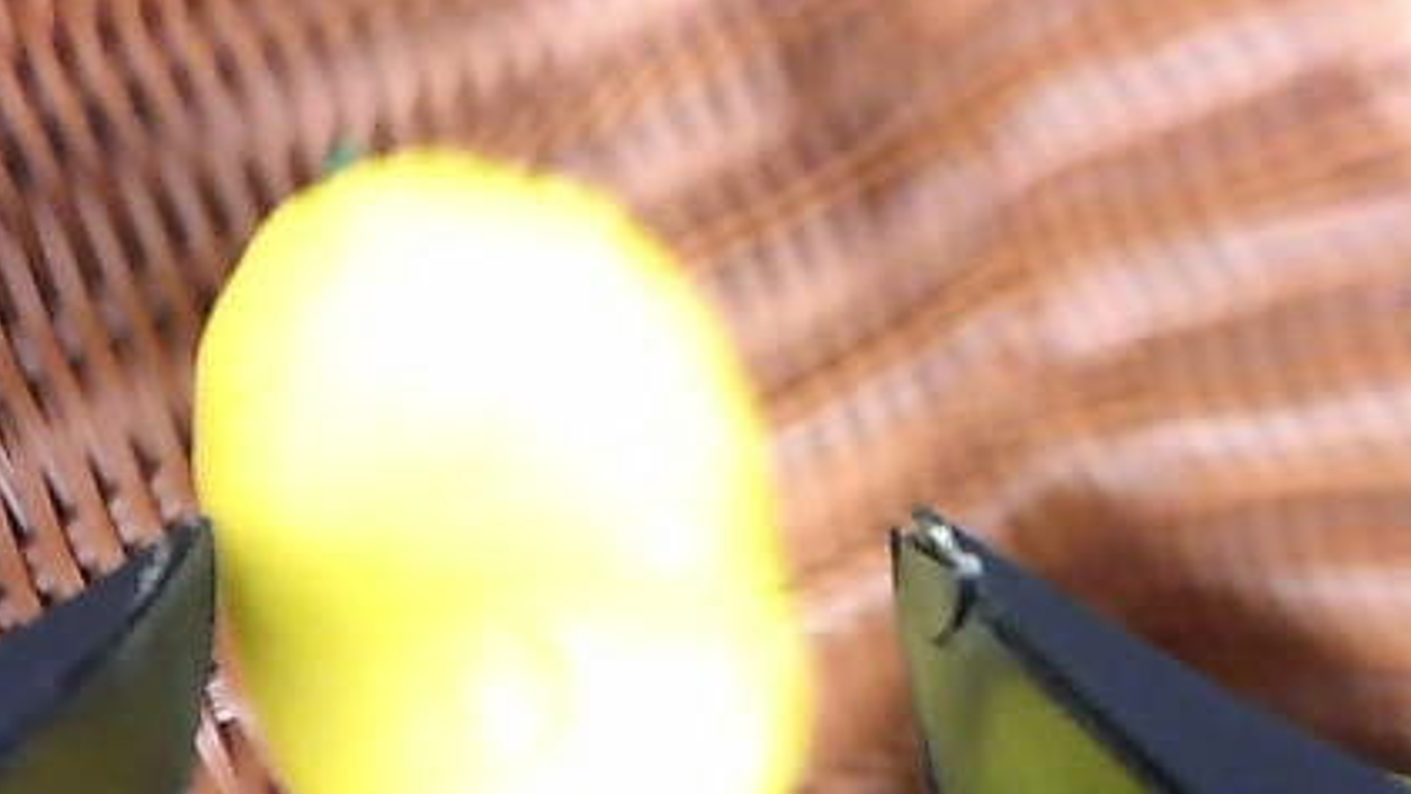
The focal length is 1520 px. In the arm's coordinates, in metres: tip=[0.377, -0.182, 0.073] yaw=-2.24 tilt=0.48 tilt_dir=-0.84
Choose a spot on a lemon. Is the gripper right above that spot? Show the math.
Lemon: pixel (497, 541)
Going straight down, the gripper lands at: (560, 567)
Offset right in the image ≈ -0.005 m
Offset up in the image ≈ 0.002 m
Image right, in the arm's axes = (cos(yaw), sin(yaw)) = (cos(-2.24), sin(-2.24)) = (-0.620, -0.784)
Image up, in the arm's axes = (-sin(yaw), cos(yaw)) = (0.784, -0.620)
Move = offset right × image right + offset up × image up = -0.005 × (-0.620, -0.784) + 0.002 × (0.784, -0.620) = (0.005, 0.003) m
New position = tip + move = (0.377, -0.182) + (0.005, 0.003) = (0.382, -0.179) m
Length of the move = √(0.005² + 0.003²) = 0.006 m
Lined up (within 0.02 m)? 0.006 < 0.02, so yes
